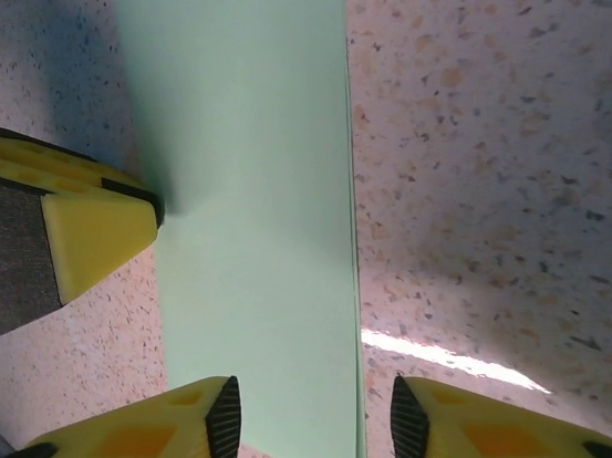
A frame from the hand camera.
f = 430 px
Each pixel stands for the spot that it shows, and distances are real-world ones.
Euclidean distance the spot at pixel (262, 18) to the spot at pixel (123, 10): 71 mm
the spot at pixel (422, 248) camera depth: 107 mm
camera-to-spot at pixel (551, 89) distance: 83 mm
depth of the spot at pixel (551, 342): 92 mm
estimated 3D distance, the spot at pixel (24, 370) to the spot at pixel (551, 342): 375 mm
